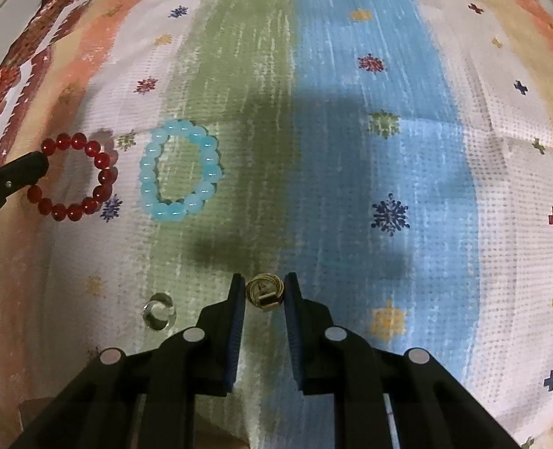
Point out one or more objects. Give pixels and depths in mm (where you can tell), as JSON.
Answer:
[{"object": "small gold ring", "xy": [265, 293]}, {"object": "colourful striped cloth", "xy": [355, 108], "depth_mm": 161}, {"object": "clear ring", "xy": [158, 311]}, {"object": "red bracelet", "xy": [75, 177]}]

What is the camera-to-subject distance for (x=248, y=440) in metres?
0.127

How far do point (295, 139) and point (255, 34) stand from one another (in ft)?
0.385

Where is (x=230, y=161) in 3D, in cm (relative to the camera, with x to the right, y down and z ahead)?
(-2.9, -4.0, 16.7)

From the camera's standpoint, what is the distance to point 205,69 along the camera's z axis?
19.1 cm

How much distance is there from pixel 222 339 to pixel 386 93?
0.574 feet

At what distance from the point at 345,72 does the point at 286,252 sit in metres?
0.132

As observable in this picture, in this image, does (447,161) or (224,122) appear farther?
(224,122)

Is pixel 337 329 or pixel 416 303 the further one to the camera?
pixel 416 303

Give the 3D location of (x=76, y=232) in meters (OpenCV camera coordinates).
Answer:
(-0.161, 0.008, 0.177)

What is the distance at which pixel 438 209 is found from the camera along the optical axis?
139 mm

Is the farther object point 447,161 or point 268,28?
point 268,28

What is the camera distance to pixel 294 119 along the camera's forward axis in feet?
0.547

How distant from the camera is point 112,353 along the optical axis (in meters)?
0.064

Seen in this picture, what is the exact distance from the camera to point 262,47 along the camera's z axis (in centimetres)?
18.7

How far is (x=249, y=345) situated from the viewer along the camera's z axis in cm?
14.1

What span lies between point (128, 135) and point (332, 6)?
0.705ft

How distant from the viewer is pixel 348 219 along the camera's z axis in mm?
148
